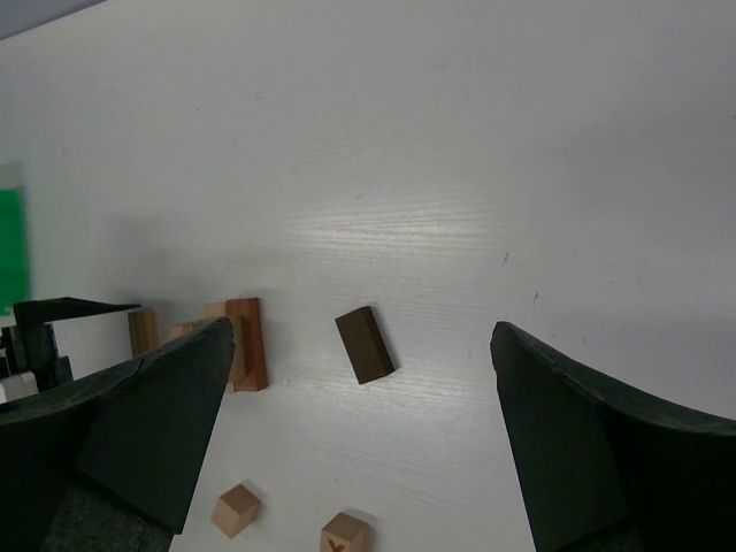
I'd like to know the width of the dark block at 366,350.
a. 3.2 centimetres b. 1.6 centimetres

a

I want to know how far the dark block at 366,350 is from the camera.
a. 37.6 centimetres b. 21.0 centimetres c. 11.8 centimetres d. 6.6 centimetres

a

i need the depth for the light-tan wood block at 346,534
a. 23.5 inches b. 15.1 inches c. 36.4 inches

b

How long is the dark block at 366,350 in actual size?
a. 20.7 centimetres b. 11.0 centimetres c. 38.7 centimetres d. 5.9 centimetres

d

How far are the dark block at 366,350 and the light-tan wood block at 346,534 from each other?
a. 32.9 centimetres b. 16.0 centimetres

b

